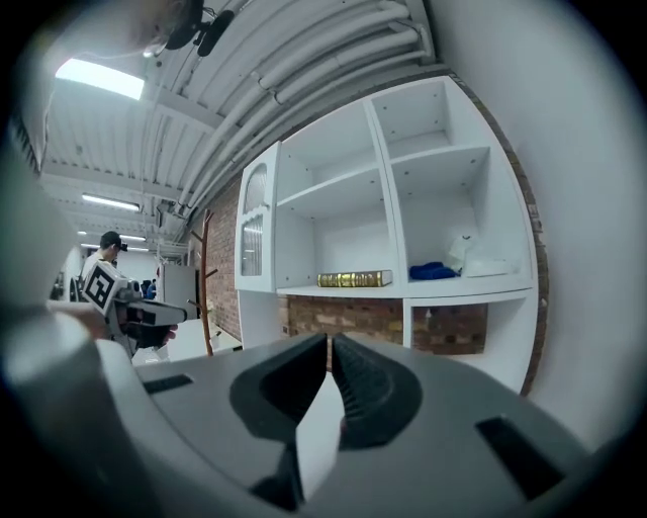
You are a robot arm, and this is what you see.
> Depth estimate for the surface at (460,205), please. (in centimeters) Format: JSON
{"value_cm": 41.0}
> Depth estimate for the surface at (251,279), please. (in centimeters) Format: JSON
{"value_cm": 57.4}
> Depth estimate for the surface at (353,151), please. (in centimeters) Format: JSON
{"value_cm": 64.0}
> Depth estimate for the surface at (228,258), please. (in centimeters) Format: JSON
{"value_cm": 140.0}
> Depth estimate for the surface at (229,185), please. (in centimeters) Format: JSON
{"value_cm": 162.1}
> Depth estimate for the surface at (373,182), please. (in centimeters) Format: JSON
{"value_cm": 41.6}
